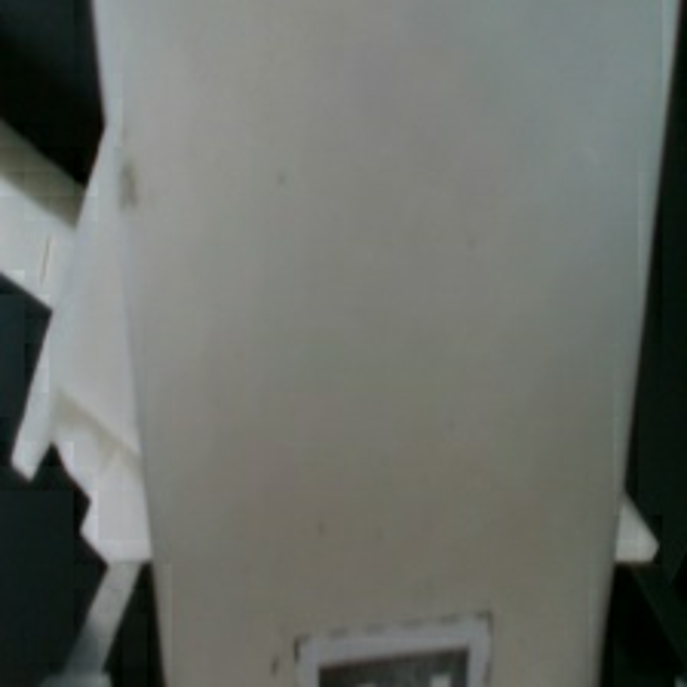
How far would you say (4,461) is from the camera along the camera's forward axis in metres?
0.229

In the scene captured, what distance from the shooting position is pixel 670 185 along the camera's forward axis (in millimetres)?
237

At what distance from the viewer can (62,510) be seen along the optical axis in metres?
0.236

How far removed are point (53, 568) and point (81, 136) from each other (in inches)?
4.88

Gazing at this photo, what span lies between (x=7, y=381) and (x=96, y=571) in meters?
0.067

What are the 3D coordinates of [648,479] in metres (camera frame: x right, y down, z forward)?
(0.168, 0.045, 0.272)

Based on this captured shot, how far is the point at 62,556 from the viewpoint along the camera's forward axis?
0.242 metres

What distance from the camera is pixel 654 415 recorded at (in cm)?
26.4

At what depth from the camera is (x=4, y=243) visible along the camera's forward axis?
191 mm

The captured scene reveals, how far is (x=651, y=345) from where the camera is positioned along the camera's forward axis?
25.5 centimetres

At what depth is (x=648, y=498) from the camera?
0.275 m

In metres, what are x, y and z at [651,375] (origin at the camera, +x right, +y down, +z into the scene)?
(0.161, 0.011, 0.258)

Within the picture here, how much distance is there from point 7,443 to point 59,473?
0.94 inches

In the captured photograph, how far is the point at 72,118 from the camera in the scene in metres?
0.203

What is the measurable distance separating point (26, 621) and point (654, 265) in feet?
1.100

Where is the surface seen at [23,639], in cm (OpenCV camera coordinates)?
(-16.8, 8.8, 25.0)

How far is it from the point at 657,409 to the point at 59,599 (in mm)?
319

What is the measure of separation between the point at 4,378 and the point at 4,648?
0.291 ft
